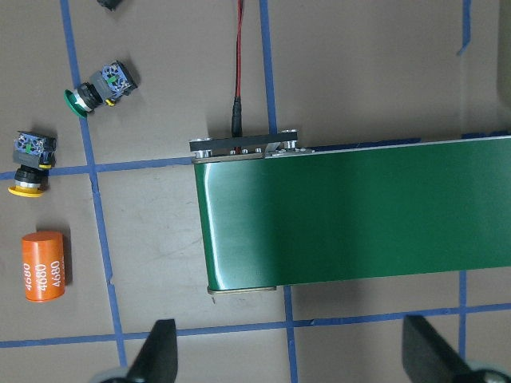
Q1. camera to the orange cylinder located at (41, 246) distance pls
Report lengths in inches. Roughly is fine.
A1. 18in.

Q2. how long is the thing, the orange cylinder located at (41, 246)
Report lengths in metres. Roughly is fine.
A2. 0.09m.

